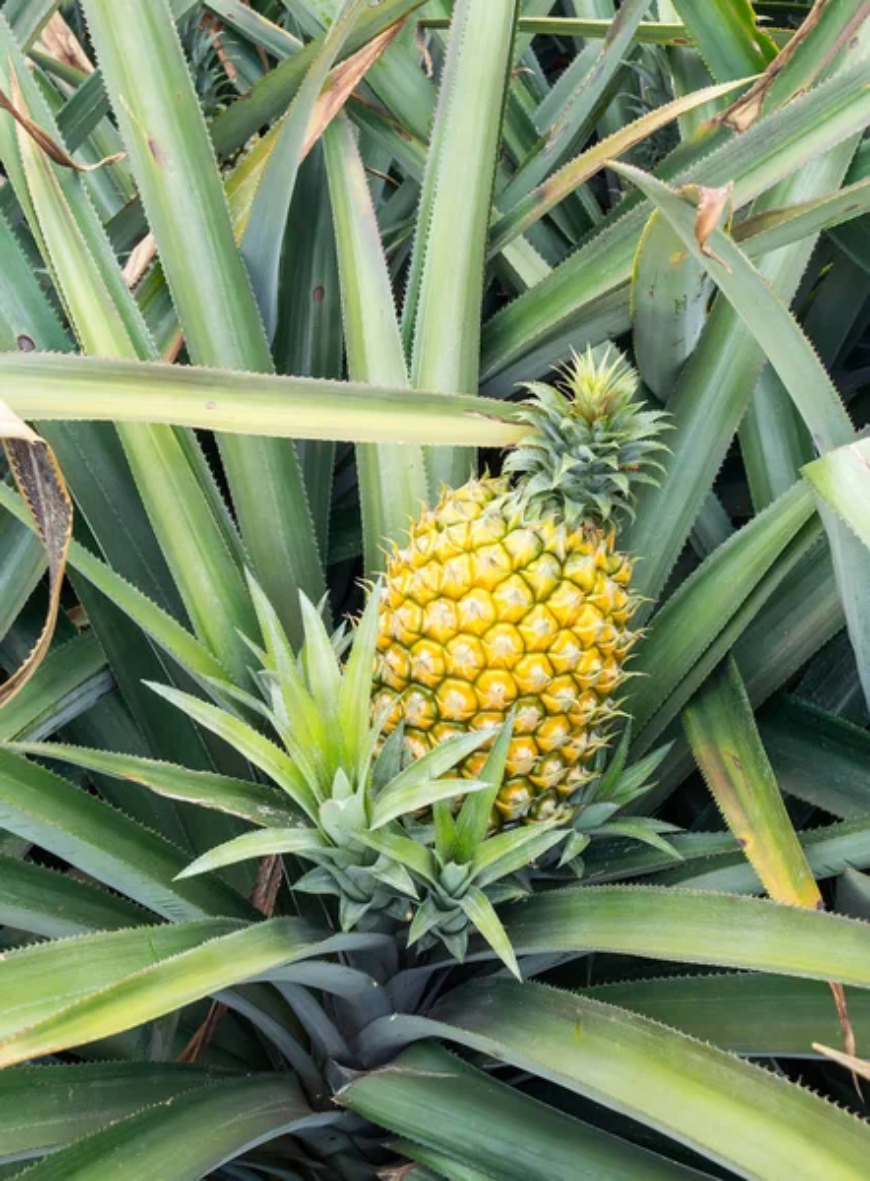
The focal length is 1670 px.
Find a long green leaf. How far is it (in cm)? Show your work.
Location: (372, 347)
Opposite edges: (341, 119), (380, 567)
Span in pixels = √((380 - 341)² + (567 - 119)²) = 450 px
True span ≈ 27.9 cm
Depth = focal length × true span / span in pixels = 1670 × 27.9 / 450 = 103.5 cm
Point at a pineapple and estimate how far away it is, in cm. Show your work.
Location: (524, 593)
Opposite edges: (493, 821), (607, 353)
Span in pixels = √((607 - 493)² + (821 - 353)²) = 482 px
True span ≈ 26.1 cm
Depth = focal length × true span / span in pixels = 1670 × 26.1 / 482 = 90.4 cm
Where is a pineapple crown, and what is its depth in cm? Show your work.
Location: (585, 441)
Opposite edges: (558, 514), (619, 353)
Span in pixels = √((619 - 558)² + (514 - 353)²) = 172 px
True span ≈ 9.3 cm
Depth = focal length × true span / span in pixels = 1670 × 9.3 / 172 = 90.3 cm
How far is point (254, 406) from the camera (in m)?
0.879
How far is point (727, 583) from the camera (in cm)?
94.8
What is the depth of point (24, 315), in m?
1.023
